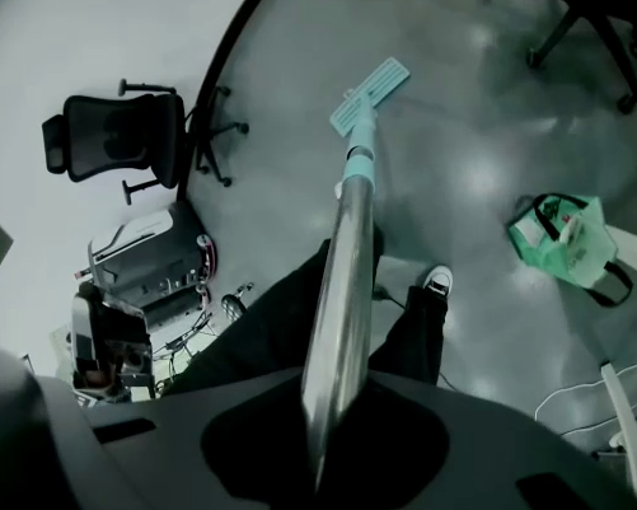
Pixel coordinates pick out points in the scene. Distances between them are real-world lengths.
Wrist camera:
1. distance the spot at pixel (169, 171) and the spot at pixel (459, 118)
A rough figure will do. Don't use digits.
fifty-three inches
2. distance the spot at pixel (477, 218) and the spot at pixel (172, 171)
A rough figure will do. Don't use digits.
fifty-seven inches
3. distance the spot at pixel (479, 223) and the spot at pixel (426, 178)
A rough figure will do. Don't use digits.
ten inches
4. Of the spot at pixel (172, 171) and the spot at pixel (479, 223), which has the smaller depth?
the spot at pixel (479, 223)
